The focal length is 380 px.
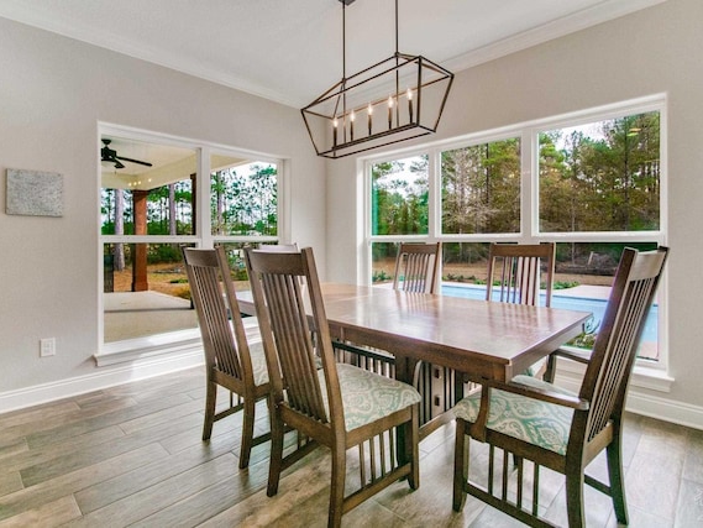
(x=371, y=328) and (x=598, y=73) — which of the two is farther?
(x=598, y=73)

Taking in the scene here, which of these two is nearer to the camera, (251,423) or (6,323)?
(251,423)

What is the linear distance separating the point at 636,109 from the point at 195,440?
350 centimetres

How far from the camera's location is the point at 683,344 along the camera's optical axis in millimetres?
2265

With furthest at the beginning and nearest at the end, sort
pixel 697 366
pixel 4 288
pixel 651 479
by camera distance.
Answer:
pixel 4 288, pixel 697 366, pixel 651 479

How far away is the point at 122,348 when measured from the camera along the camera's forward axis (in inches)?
124

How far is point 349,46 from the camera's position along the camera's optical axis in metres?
3.06

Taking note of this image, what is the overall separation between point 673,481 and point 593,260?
147cm

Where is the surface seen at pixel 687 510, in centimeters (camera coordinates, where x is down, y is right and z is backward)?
(103, 140, -151)

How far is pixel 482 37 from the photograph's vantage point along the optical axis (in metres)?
2.89

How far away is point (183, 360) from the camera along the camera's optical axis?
137 inches

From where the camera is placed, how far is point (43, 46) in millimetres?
2739

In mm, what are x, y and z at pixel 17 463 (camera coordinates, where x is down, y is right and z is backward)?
(1024, -1712, -2025)

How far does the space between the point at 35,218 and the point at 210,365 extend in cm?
179

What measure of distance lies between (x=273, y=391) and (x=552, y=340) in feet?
3.88

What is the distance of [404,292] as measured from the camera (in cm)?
259

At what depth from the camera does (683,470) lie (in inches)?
70.0

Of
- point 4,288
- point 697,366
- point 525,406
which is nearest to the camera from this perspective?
point 525,406

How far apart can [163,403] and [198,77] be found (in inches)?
108

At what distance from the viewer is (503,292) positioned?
2.45 metres

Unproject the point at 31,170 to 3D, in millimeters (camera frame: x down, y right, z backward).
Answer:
(-646, -2199, -2708)

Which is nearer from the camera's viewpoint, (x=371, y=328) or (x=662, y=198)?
(x=371, y=328)

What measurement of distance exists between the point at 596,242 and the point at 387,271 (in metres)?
2.06
